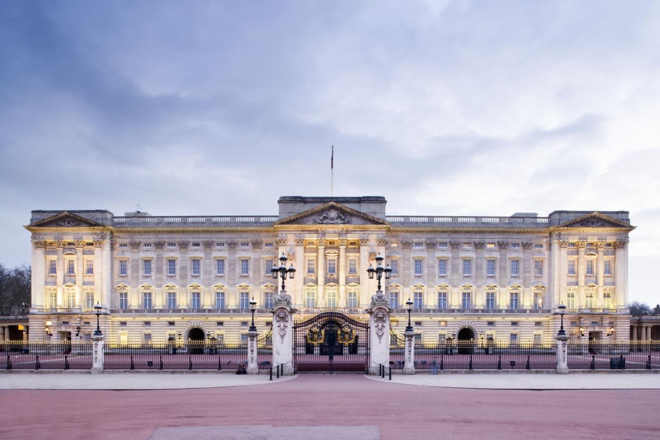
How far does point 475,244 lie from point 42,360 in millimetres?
48234

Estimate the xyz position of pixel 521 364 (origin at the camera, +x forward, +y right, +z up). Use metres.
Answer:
(35.75, 13.55, -10.25)

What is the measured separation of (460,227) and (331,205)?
16309mm

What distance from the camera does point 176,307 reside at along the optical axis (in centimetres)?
6222

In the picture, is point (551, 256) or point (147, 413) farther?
point (551, 256)

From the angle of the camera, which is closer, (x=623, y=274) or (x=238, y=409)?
(x=238, y=409)

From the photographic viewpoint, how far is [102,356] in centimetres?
3359

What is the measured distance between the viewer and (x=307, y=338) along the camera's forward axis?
1363 inches

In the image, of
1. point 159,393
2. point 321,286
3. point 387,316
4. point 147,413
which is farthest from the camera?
point 321,286

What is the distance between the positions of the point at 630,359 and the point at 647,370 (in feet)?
52.4

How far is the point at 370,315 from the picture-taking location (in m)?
33.1

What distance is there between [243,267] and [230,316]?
6.13m

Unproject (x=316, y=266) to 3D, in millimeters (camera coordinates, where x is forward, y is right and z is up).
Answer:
(61562, -1601, -5651)

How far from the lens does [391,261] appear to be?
6256 cm

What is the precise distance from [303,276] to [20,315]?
41.1 m

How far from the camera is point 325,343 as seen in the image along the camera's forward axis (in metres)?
35.5

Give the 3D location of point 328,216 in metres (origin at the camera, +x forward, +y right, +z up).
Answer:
(61.16, -0.16, 0.37)

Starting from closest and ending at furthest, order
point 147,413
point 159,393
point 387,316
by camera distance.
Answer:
point 147,413 < point 159,393 < point 387,316

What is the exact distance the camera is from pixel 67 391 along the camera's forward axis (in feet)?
84.7

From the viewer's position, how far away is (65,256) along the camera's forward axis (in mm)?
61812

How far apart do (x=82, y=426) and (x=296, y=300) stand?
143 feet

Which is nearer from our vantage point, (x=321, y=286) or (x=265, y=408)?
(x=265, y=408)

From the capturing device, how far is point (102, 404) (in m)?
21.7
